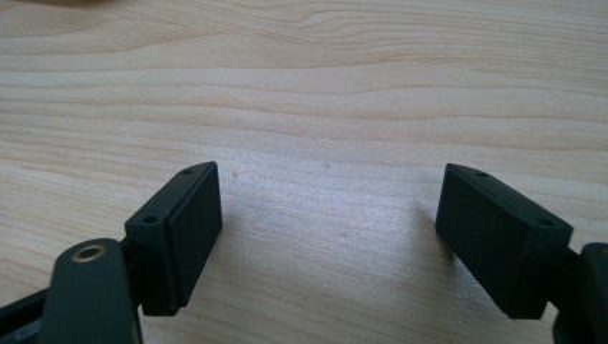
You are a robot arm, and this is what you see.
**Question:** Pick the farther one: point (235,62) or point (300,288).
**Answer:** point (235,62)

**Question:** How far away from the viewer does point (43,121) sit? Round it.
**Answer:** 12 cm

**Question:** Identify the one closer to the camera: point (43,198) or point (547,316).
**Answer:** point (547,316)

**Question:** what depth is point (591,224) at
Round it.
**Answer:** 10 cm

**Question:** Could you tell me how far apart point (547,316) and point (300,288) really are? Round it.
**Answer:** 7 cm

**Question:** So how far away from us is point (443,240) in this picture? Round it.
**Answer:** 10 cm

